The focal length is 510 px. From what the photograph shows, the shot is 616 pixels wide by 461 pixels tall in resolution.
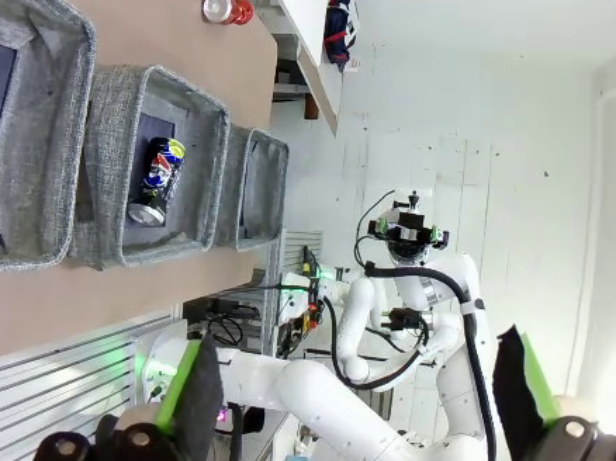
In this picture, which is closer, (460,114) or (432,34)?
(432,34)

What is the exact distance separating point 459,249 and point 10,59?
3.38 meters

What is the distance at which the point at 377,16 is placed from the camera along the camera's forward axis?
10.101ft

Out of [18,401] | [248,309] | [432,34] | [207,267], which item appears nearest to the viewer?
[18,401]

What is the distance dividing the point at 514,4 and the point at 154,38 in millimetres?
2535

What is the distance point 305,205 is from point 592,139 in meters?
2.18

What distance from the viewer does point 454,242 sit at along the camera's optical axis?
349.7cm

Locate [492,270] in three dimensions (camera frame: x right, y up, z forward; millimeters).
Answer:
(1302, -289, 3436)

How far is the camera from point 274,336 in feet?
6.81

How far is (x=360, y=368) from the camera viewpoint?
204.9 cm

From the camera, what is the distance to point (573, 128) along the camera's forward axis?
330.0 cm

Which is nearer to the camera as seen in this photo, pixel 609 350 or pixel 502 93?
pixel 609 350

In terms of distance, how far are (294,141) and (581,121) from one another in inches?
84.49

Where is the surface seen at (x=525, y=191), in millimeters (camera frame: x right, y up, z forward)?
(1539, 268, 3389)

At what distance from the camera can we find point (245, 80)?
1.03 meters

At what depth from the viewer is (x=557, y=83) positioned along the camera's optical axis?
3320 millimetres

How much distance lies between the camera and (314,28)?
1637mm

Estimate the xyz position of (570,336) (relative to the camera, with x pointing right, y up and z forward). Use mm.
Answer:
(1879, -780, 3291)

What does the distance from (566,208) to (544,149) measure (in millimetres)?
451

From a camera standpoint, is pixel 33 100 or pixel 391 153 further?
pixel 391 153

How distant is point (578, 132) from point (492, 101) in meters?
0.68

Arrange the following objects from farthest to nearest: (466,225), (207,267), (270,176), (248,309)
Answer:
(466,225) > (248,309) > (270,176) > (207,267)

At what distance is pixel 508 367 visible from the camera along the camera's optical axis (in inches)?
4.96
